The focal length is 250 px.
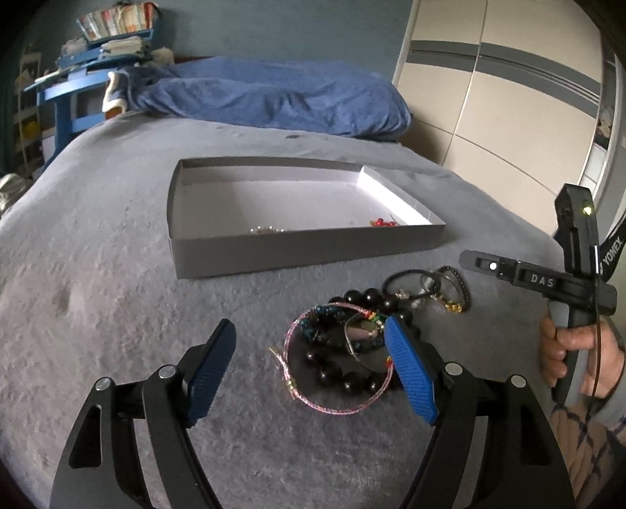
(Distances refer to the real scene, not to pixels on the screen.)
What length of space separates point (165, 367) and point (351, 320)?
121mm

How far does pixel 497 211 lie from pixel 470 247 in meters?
0.40

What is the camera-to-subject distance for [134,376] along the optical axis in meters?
0.10

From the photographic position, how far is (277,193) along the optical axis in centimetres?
31.4

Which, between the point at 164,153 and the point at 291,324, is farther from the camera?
the point at 164,153

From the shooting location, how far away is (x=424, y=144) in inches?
61.86

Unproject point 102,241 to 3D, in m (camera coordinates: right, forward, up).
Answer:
(-0.202, 0.172, 0.013)

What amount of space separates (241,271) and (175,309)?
0.06 metres

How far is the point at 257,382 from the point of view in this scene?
0.12 metres

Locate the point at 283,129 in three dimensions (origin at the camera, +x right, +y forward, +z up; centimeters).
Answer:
(-11.0, 83.4, 46.7)

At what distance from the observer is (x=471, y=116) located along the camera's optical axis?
114.2 centimetres

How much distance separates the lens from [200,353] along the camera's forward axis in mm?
78

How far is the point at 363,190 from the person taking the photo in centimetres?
39.2

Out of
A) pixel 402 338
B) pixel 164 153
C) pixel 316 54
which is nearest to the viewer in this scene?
pixel 402 338

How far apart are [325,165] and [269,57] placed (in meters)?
1.61

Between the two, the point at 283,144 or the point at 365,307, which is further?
the point at 283,144

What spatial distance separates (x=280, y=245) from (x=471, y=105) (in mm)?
1686

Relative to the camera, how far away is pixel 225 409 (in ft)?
0.33

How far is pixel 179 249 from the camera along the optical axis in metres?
0.15

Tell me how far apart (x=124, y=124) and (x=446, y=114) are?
5.917ft

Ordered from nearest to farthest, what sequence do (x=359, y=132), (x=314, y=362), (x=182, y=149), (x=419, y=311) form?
(x=314, y=362)
(x=419, y=311)
(x=182, y=149)
(x=359, y=132)

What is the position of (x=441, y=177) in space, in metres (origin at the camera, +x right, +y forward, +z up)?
(0.425, 0.713, 0.258)

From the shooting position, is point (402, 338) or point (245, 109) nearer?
point (402, 338)
